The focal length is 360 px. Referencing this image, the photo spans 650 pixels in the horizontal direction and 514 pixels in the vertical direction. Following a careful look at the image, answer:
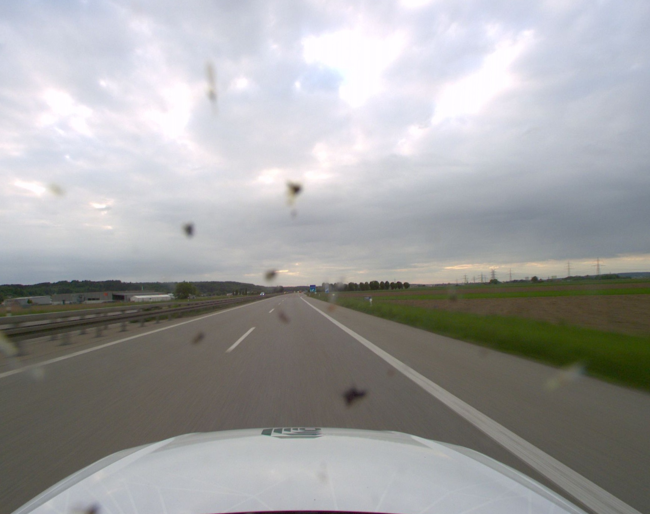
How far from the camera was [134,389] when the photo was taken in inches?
206

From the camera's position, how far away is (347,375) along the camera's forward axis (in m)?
6.36

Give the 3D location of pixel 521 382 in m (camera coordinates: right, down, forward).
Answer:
(3.10, 2.01, 6.06)

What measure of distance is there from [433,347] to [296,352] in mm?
3575

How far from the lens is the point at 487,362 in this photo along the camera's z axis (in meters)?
7.70

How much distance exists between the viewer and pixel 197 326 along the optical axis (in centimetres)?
1546

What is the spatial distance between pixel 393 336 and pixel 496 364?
4606 millimetres

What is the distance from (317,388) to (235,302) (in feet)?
132

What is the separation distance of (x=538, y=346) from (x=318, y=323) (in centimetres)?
970

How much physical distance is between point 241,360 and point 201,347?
226 centimetres

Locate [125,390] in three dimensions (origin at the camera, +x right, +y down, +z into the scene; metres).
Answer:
(-3.05, 2.01, 5.11)

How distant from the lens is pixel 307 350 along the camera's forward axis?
9.13m

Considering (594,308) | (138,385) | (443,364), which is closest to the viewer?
(138,385)

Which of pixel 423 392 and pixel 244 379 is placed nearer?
pixel 423 392

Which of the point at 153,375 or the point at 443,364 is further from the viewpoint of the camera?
the point at 443,364

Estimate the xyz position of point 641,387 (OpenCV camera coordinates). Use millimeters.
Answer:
(4731, 1972, 5925)

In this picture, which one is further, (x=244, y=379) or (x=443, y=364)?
(x=443, y=364)

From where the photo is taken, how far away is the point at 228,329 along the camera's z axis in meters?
13.9

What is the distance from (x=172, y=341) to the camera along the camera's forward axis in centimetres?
1050

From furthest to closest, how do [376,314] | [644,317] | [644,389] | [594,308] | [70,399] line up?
1. [594,308]
2. [644,317]
3. [376,314]
4. [644,389]
5. [70,399]

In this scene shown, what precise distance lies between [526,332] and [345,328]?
21.5ft

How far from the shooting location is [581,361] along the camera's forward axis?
750 cm

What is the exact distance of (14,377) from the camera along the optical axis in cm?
587
